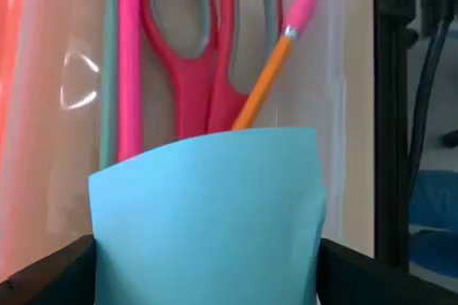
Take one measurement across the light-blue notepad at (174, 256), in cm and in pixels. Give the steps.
Real size ≈ 6.0 cm
Edges: (97, 256), (316, 256)
Size in pixels = 316 − 97 = 219 px
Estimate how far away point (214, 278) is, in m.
0.08
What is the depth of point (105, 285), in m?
0.10
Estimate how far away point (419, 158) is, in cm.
19.4
